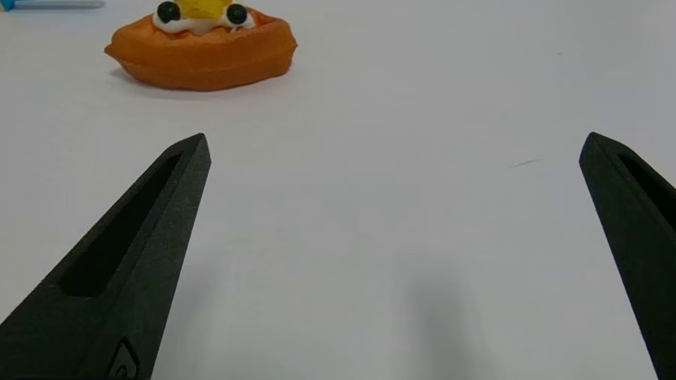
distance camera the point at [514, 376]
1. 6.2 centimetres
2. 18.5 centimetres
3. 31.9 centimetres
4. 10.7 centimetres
2
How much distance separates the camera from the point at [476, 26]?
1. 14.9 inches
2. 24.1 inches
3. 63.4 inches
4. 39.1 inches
1
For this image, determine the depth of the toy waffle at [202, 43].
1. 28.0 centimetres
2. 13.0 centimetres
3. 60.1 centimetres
1
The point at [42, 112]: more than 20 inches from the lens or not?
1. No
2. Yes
1
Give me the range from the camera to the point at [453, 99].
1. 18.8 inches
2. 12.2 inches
2
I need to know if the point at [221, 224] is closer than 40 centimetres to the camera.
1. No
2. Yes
2
